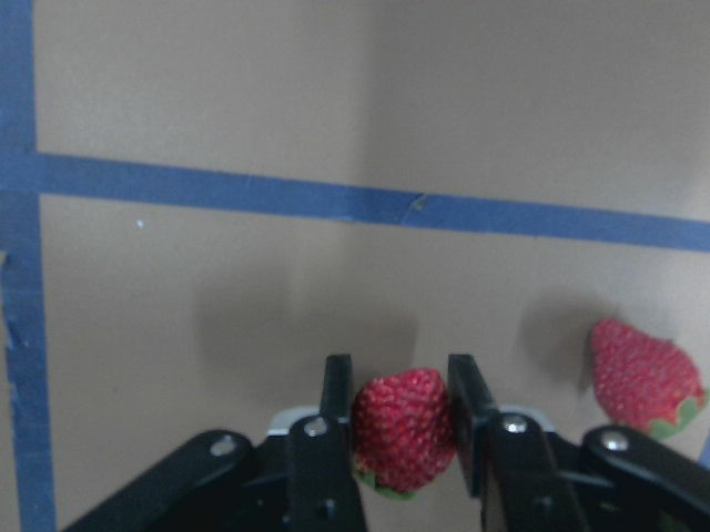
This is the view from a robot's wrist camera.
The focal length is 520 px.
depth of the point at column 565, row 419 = 18.2 cm.
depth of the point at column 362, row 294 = 14.9 cm.
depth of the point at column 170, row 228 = 13.2 cm.
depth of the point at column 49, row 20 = 11.3 cm.
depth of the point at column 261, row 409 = 15.5 cm.
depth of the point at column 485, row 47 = 13.4 cm.
